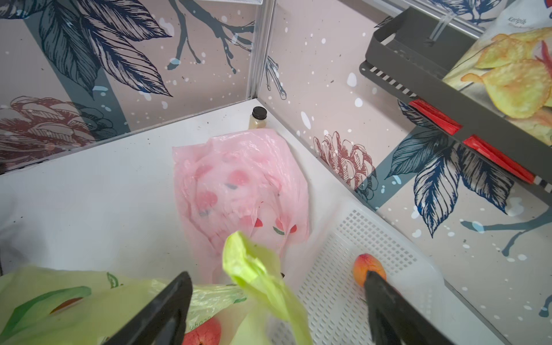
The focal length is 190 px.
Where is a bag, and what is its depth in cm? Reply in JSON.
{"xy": [240, 182], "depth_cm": 53.5}
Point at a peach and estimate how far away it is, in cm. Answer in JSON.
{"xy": [366, 262], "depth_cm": 42.1}
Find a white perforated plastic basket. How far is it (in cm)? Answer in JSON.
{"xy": [357, 233], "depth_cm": 48.0}
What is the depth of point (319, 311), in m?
0.40
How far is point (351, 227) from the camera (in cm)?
48.3
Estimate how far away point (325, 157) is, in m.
0.70
